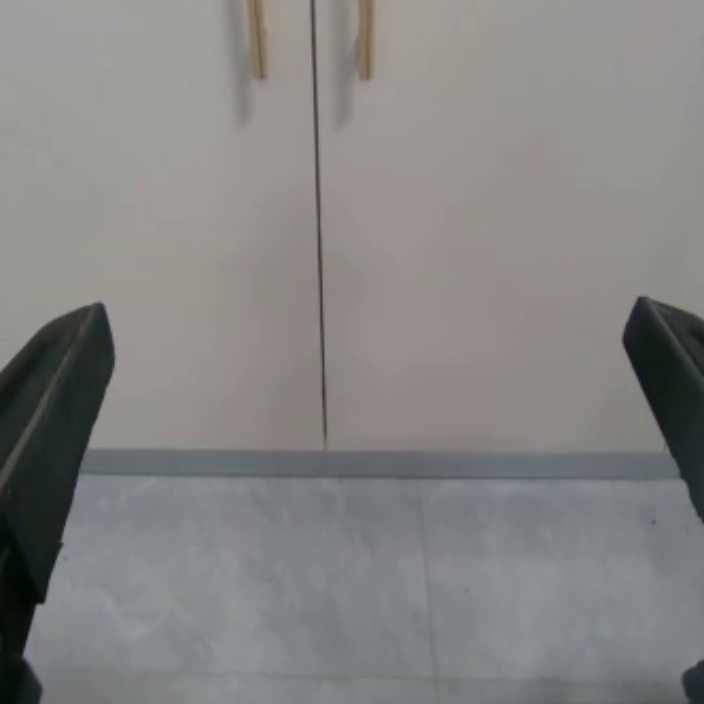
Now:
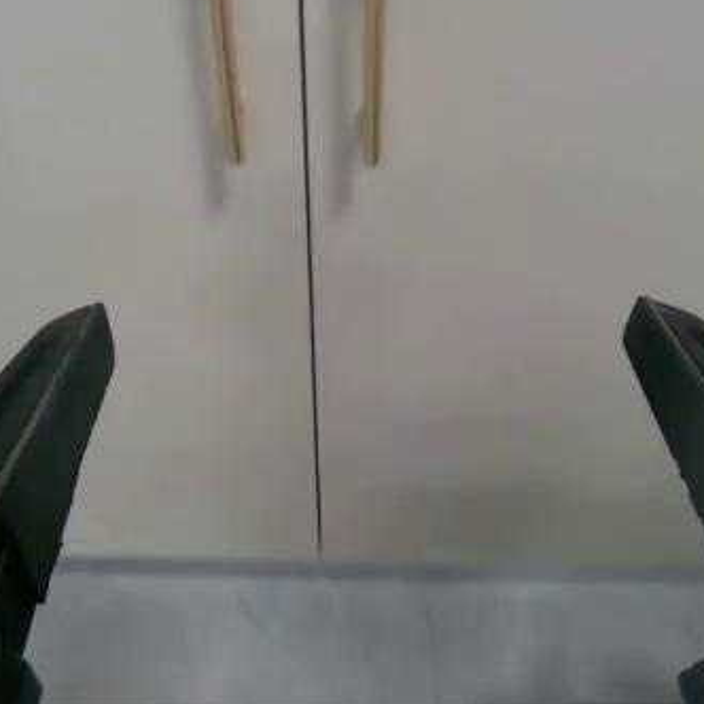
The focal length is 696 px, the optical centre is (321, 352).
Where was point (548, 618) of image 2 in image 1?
[523, 512]
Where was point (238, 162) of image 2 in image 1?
[261, 77]
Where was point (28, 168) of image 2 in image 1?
[98, 83]
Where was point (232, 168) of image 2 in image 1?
[256, 82]
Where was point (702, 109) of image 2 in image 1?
[620, 34]
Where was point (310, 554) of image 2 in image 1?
[317, 444]
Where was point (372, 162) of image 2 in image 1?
[367, 78]
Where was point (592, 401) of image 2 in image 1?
[550, 294]
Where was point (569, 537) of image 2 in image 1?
[538, 429]
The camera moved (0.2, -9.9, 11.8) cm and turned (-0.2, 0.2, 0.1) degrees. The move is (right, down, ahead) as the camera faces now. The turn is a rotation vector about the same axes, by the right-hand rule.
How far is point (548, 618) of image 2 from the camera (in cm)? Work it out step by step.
Same point in image 1: (523, 512)
Lens distortion: small
With the camera's turn undone = (523, 512) rotated by (0.2, -0.2, -0.1) degrees = (520, 509)
Disparity in y = 509 - 618 = -109 px
Pixels from centre = 509 - 352 = 157 px
Depth = (focal length * move down - pixels from centre * move ahead) / disparity = (696 * (-9.9) - 157 * 11.8) / (-109) = (-6890.4 - 1852.6) / (-109) = -8743 / (-109) = 80.2 cm
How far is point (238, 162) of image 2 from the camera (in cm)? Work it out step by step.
Same point in image 1: (261, 77)
Lens distortion: small
With the camera's turn undone = (261, 77) rotated by (0.2, -0.2, -0.1) degrees = (258, 74)
Disparity in y = 74 - 162 = -88 px
Pixels from centre = 74 - 352 = -278 px
Depth = (focal length * move down - pixels from centre * move ahead) / disparity = (696 * (-9.9) - (-278) * 11.8) / (-88) = (-6890.4 - (-3280.4)) / (-88) = -3610 / (-88) = 41.0 cm
